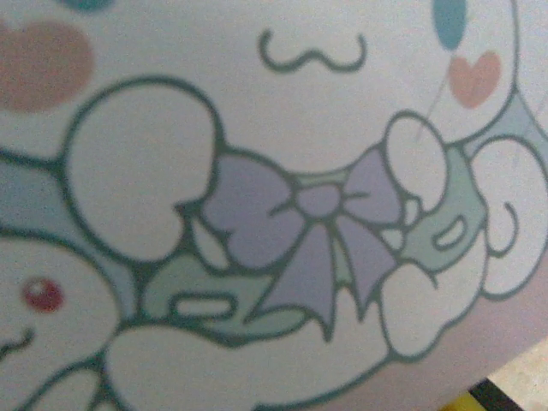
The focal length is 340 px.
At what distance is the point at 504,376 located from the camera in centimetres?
20.4
